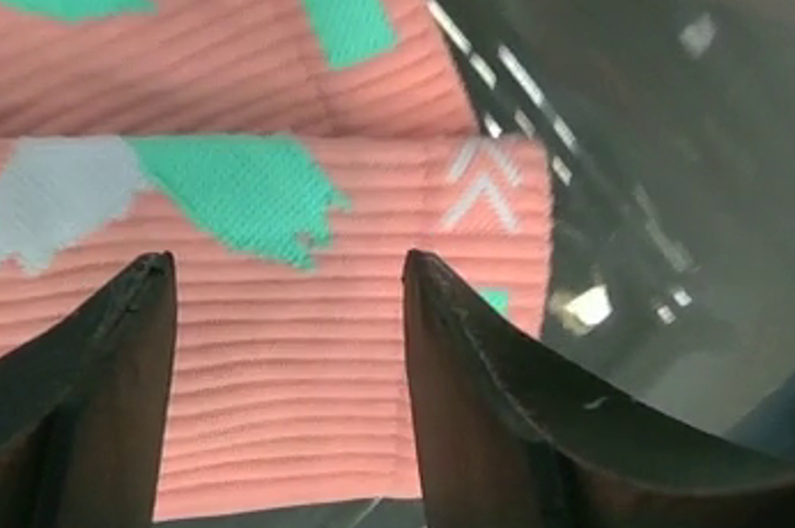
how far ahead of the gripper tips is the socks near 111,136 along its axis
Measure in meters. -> ~0.027 meters
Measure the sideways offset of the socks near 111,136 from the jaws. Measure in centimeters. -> 3.2 centimeters left
